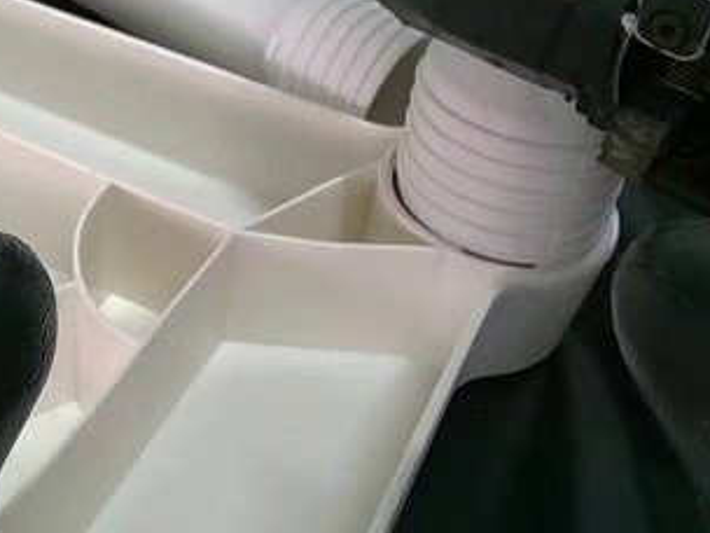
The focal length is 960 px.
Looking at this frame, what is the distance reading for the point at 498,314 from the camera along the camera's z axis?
214mm

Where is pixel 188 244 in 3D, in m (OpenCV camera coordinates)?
(-0.036, -0.005, 0.206)

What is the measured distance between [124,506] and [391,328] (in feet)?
0.218

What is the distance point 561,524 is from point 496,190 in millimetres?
69

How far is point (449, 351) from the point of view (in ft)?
0.687

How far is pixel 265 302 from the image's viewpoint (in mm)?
204

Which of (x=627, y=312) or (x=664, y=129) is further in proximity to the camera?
(x=664, y=129)

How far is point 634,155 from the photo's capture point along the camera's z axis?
0.155 m

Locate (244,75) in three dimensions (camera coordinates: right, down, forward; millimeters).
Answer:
(-30, -52, 257)

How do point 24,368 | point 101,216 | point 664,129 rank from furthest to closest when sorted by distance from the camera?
point 101,216, point 664,129, point 24,368

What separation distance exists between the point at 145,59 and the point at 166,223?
2.17 inches

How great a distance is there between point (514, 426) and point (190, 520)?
0.076 m

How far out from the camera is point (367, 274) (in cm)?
20.4

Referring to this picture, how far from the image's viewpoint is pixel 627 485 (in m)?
0.214

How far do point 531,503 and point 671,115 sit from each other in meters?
0.093

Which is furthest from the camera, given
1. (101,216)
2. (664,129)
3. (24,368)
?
(101,216)

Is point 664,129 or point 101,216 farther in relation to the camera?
point 101,216

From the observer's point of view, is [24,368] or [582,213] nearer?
[24,368]

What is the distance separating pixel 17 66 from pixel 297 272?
4.42 inches

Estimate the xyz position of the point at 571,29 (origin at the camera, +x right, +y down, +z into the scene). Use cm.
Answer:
(3.1, -3.4, 14.0)

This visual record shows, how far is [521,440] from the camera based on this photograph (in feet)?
0.704

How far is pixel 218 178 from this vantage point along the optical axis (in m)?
0.247

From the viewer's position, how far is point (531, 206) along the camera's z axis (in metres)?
0.204
